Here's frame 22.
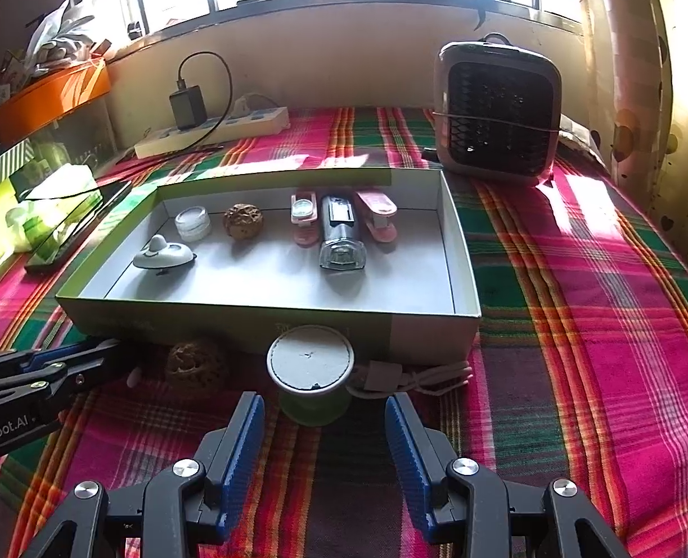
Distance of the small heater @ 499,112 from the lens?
roughly 25.3 centimeters
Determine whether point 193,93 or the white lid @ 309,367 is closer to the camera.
the white lid @ 309,367
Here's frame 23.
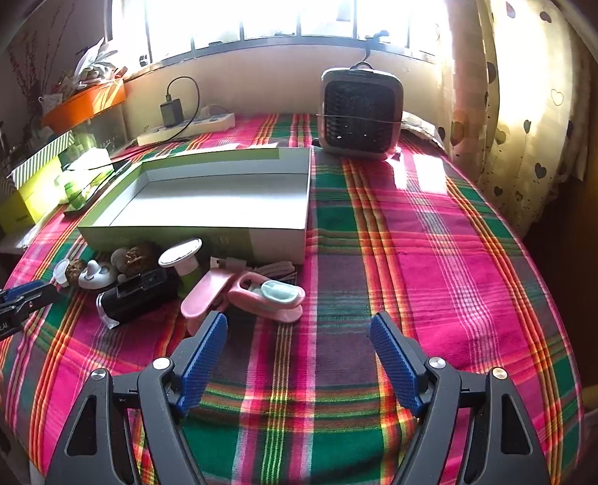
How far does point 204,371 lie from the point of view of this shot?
roughly 7.7 centimeters
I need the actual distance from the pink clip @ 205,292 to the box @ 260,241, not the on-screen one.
roughly 5.1 centimeters
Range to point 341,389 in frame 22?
roughly 14.2 centimeters
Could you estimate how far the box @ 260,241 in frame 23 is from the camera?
roughly 16.4 centimeters
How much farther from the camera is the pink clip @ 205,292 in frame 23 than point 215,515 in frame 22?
7.5 centimeters
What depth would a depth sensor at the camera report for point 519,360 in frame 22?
roughly 15.6 centimeters
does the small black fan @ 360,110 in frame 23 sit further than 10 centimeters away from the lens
yes
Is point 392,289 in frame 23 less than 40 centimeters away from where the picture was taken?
yes
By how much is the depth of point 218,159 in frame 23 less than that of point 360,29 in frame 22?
18.2 centimeters
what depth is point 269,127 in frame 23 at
roughly 46.2 centimeters
